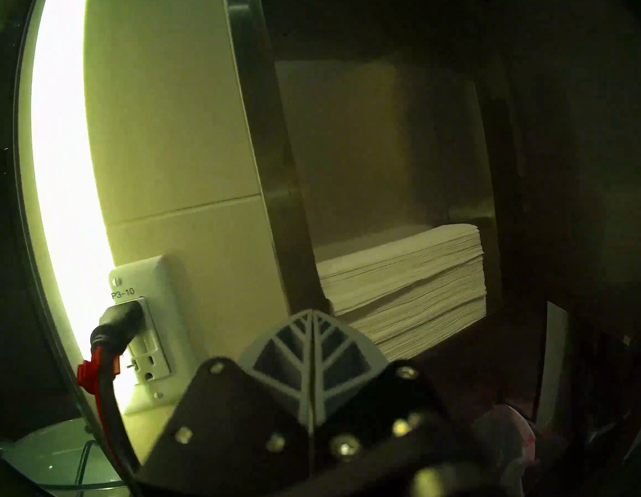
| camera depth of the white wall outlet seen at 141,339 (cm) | 18.6 |
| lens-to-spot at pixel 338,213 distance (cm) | 33.4 |
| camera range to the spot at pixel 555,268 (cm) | 42.3 |
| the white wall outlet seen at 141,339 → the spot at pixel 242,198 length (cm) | 13.4 |
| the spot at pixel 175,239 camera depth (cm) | 19.9 |
